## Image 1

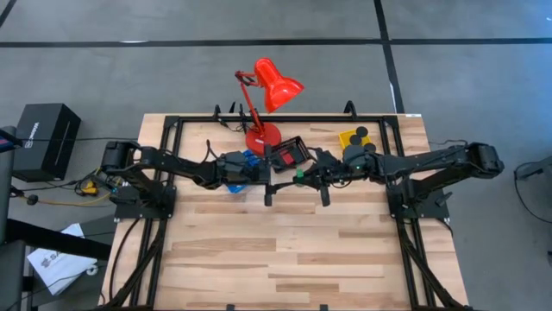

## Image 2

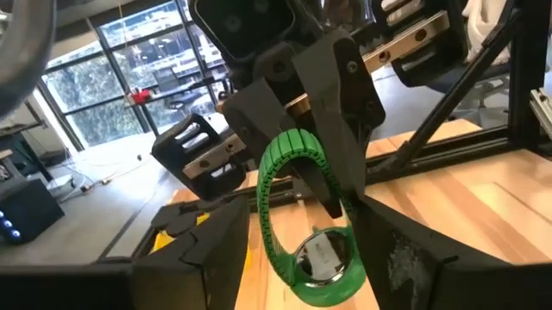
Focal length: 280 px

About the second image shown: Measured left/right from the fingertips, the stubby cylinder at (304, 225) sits 1.3 in to the right.
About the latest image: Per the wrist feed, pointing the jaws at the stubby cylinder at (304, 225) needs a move down.
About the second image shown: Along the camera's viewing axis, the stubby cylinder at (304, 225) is 19.0 in out.
